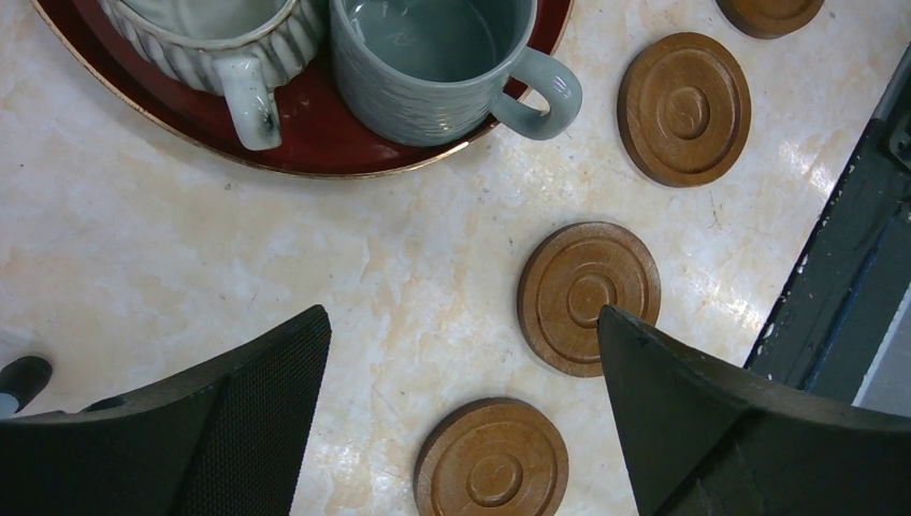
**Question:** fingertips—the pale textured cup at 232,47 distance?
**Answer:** Approximately 14.9 centimeters.

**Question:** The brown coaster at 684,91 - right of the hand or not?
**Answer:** yes

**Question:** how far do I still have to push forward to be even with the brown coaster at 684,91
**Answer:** Approx. 22.8 centimeters.

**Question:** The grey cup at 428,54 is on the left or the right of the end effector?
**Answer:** I'm going with left.

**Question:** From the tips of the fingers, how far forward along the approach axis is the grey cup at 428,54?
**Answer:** Around 19.5 centimeters forward.

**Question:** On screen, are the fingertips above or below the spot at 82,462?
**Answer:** In the photo, the fingertips are above the spot at 82,462.

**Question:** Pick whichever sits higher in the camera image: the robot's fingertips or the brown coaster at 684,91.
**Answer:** In the camera image, the brown coaster at 684,91 appears higher than the robot's fingertips.

